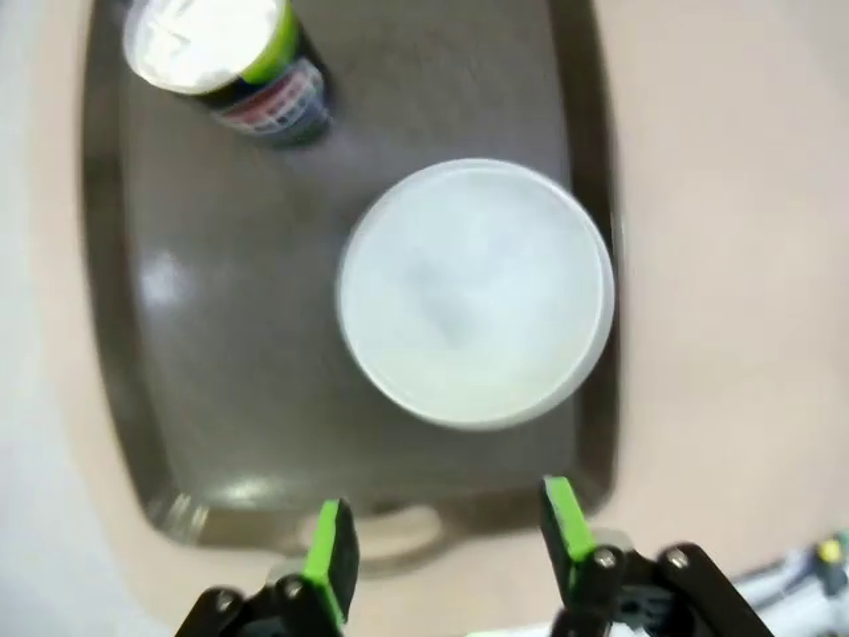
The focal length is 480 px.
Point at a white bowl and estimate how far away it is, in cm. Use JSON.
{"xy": [476, 293], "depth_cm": 20.2}
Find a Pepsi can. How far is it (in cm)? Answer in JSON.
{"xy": [227, 60], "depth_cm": 12.2}
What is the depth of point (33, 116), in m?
0.222
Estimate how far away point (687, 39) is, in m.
0.218
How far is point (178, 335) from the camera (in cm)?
25.2
